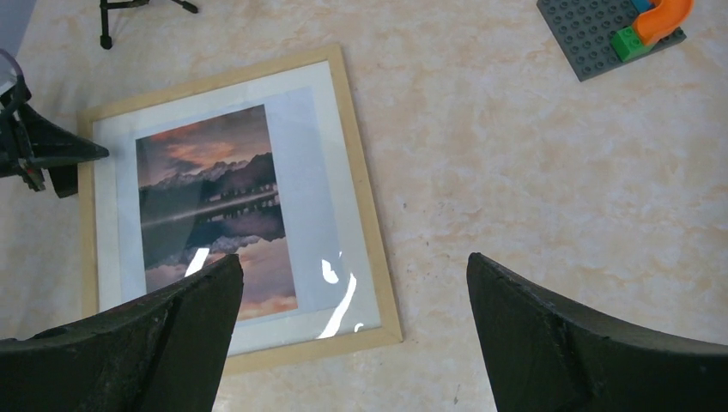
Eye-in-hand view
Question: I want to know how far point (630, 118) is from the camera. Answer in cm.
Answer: 44.7 cm.

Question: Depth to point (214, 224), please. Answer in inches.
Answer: 20.4 in.

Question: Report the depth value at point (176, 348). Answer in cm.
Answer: 9.3 cm.

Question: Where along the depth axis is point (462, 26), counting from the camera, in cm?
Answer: 51.1 cm.

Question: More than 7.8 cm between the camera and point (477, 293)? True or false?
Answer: True.

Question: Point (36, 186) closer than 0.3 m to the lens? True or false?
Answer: False.

